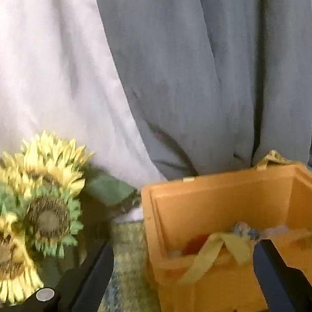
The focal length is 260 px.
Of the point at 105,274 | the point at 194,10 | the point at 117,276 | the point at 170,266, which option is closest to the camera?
the point at 105,274

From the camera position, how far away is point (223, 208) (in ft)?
1.417

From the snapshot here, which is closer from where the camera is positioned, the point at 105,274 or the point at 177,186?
the point at 105,274

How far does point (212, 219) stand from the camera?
43.7 centimetres

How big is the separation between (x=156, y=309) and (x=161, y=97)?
325 mm

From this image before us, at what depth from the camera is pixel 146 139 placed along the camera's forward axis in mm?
504

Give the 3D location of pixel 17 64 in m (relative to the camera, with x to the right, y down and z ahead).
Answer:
(-0.219, -0.145, 0.347)

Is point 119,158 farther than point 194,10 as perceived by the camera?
Yes

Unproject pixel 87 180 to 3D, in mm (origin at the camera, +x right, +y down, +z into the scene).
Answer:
(-106, 36, 391)

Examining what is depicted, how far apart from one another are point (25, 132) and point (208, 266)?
345 mm

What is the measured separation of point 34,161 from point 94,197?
10.4 centimetres

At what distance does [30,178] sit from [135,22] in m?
0.265

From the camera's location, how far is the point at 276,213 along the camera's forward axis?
450mm

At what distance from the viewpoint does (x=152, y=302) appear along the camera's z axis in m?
0.354

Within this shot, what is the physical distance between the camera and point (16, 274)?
20.2 cm

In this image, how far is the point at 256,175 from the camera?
425 millimetres

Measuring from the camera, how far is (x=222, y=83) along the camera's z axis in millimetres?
388

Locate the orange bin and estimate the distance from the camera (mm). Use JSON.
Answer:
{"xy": [220, 290], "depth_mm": 285}
